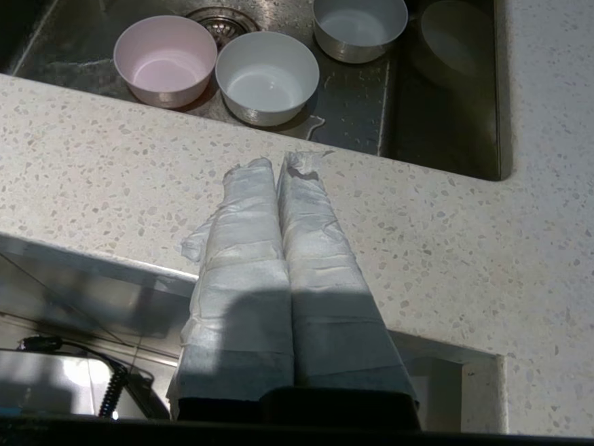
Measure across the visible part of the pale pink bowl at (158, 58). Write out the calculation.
Actual size ~ 12.2 cm
Opposite edges: (115, 48), (211, 72)
Apparent size = sqrt((211 - 115)**2 + (72 - 48)**2) = 99 px
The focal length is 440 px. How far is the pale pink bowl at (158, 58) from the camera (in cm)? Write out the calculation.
Distance from the camera = focal length * actual size / apparent size = 440 * 12.2 / 99 = 54.2 cm
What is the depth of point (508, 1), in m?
0.323
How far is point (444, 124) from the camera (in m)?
0.374
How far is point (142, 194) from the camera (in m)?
0.247
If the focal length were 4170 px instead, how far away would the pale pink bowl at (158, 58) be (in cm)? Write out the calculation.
Distance from the camera = focal length * actual size / apparent size = 4170 * 12.2 / 99 = 513.9 cm
